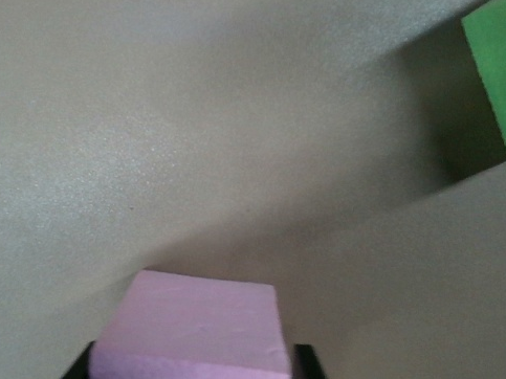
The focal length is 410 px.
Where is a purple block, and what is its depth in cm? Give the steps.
Location: (192, 378)
Opposite edges: (90, 368), (288, 368)
Apparent span = 288 - 90 = 198 px
Physical span: about 5.9 cm
Depth = focal length * physical span / apparent span = 410 * 5.9 / 198 = 12.2 cm
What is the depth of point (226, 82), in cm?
15.9
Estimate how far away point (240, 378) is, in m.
0.118
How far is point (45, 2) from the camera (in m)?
0.156
